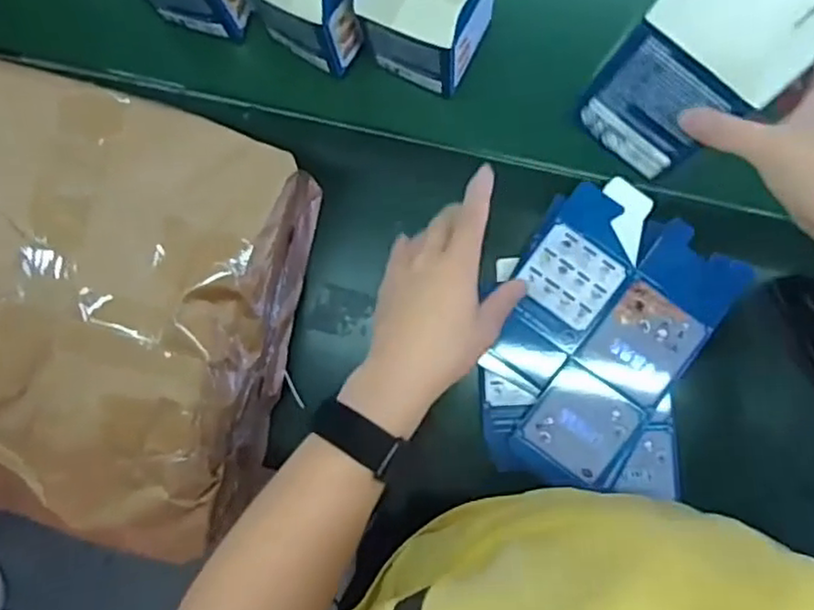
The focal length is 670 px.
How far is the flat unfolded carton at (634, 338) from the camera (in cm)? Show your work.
Edges: (640, 192), (535, 480)
True span: about 26.2 cm
Span in the image = sqrt((640 - 535)^2 + (480 - 192)^2) = 307 px
Depth = focal length * true span / span in the image = 670 * 26.2 / 307 = 57.2 cm
